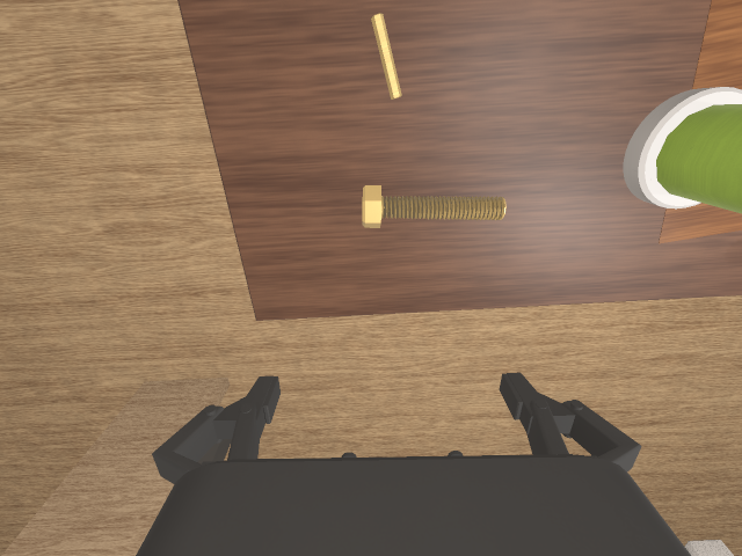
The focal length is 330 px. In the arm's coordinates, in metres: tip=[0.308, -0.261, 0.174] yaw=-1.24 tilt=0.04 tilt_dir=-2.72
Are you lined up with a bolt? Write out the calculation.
Bolt: pixel (428, 207)
Going straight down, the gripper lands at: (378, 254)
Error right in the image ≈ 0.040 m
Error up in the image ≈ 0.049 m
Image right, in the arm's axes = (cos(yaw), sin(yaw)) = (cos(-1.24), sin(-1.24)) = (0.325, -0.946)
Image up, in the arm's axes = (-sin(yaw), cos(yaw)) = (0.946, 0.325)
Move = error right * image right + error up * image up = 0.040 * (0.325, -0.946) + 0.049 * (0.946, 0.325) = (0.059, -0.022) m
New position = tip + move = (0.308, -0.261) + (0.059, -0.022) = (0.367, -0.283) m
Length of the move = sqrt(0.059^2 + (-0.022)^2) = 0.063 m
Lined up (within 0.02 m)? 0.063 >= 0.02, so no
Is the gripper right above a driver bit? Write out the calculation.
Driver bit: pixel (386, 56)
Going straight down, the gripper lands at: (378, 254)
Error right in the image ≈ 0.004 m
Error up in the image ≈ 0.156 m
Image right, in the arm's axes = (cos(yaw), sin(yaw)) = (cos(-1.24), sin(-1.24)) = (0.325, -0.946)
Image up, in the arm's axes = (-sin(yaw), cos(yaw)) = (0.946, 0.325)
Move = error right * image right + error up * image up = 0.004 * (0.325, -0.946) + 0.156 * (0.946, 0.325) = (0.149, 0.047) m
New position = tip + move = (0.308, -0.261) + (0.149, 0.047) = (0.457, -0.214) m
Length of the move = sqrt(0.149^2 + 0.047^2) = 0.156 m
Lined up (within 0.02 m)? 0.156 >= 0.02, so no
